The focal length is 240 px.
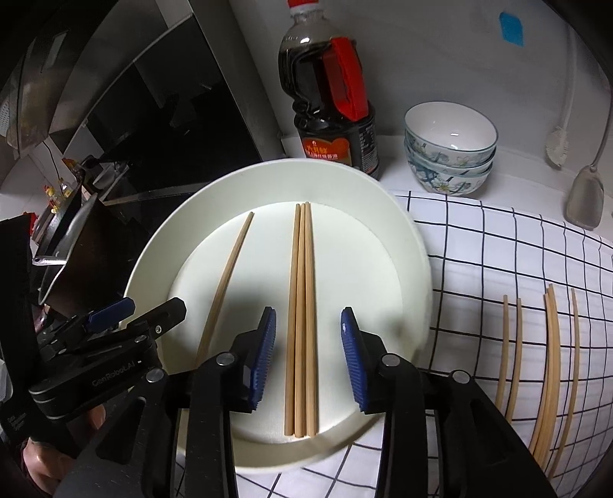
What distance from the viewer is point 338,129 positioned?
23.1 centimetres

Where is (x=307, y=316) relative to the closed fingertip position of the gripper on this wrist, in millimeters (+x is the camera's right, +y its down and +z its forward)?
(-2, 11, 68)

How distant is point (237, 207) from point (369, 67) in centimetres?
26.6

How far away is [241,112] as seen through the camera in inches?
10.50

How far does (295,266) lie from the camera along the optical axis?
22.8 cm

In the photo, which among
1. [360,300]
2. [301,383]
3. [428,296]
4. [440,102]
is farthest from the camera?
[440,102]

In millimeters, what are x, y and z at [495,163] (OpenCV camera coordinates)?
(296, -155, 261)

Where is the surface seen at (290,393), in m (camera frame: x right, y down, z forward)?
(-0.014, 0.105, 0.167)

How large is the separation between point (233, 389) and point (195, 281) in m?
0.221

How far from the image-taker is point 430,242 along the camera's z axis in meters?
0.233

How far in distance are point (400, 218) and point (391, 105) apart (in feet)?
0.723

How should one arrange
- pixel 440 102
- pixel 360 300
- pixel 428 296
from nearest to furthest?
1. pixel 428 296
2. pixel 360 300
3. pixel 440 102

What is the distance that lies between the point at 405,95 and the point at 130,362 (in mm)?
395

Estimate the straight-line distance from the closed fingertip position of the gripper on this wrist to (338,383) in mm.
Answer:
74

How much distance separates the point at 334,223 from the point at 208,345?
0.598 ft

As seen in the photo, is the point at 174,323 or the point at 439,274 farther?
the point at 439,274

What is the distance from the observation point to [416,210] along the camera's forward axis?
0.250 m

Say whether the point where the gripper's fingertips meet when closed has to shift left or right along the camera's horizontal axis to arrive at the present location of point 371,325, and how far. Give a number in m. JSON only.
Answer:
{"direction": "right", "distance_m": 0.052}

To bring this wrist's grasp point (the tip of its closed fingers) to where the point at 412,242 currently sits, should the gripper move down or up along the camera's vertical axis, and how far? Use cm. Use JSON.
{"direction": "up", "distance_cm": 5.0}

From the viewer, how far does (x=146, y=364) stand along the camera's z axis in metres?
0.091

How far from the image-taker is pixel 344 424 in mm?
140

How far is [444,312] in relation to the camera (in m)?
0.195

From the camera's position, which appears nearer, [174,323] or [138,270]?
[174,323]

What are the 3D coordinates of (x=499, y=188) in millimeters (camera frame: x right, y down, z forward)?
(287, -110, 255)

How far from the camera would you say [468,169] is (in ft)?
0.641

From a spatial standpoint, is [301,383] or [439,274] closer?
[301,383]

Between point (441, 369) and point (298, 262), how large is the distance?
16.9 cm
